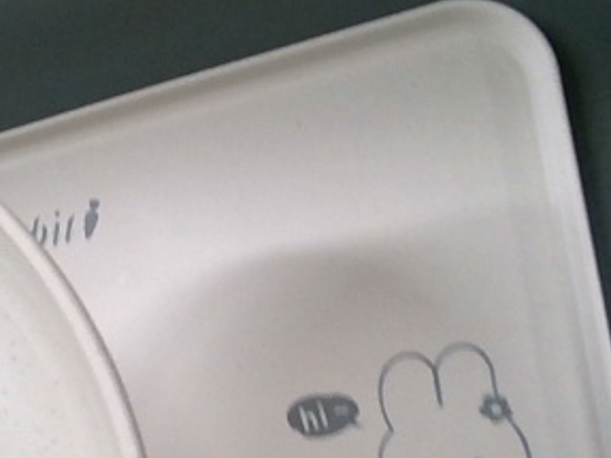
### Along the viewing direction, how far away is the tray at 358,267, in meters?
Close to 0.31 m.

